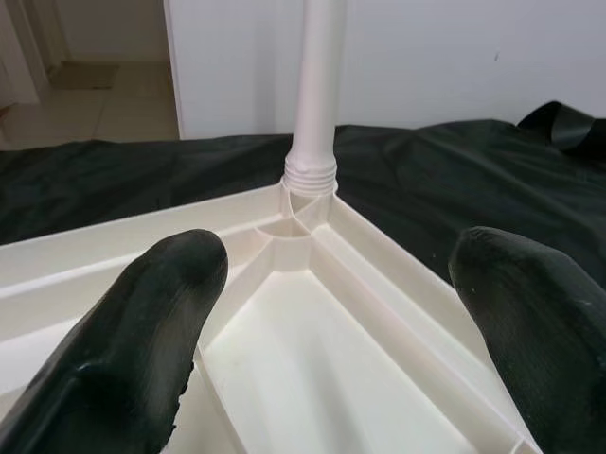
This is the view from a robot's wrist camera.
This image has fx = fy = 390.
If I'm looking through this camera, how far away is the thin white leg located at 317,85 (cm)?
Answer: 27.2cm
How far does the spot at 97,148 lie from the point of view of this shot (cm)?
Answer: 37.8cm
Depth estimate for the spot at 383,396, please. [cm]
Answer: 20.6cm
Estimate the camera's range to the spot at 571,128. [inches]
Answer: 21.8in
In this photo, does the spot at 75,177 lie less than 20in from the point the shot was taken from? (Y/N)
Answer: Y
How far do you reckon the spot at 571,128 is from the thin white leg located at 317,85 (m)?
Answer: 0.473m
